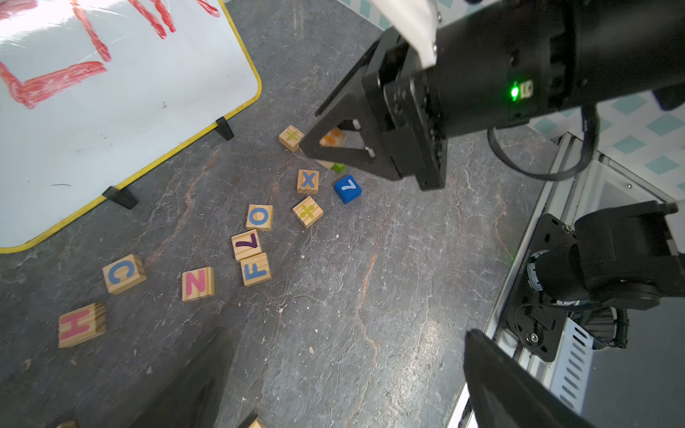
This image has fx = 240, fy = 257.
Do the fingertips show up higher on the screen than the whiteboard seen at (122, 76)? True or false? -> False.
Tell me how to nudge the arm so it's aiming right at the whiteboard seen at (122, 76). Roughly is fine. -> 25 centimetres to the left; 9 centimetres up.
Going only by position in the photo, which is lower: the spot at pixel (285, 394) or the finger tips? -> The spot at pixel (285, 394).
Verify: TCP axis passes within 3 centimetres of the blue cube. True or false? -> False.
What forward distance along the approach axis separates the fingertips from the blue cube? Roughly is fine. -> 26 centimetres.
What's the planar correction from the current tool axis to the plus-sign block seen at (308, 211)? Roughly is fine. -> 5 centimetres to the left; 6 centimetres down.
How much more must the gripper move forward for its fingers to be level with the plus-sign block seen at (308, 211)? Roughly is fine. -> 23 centimetres.
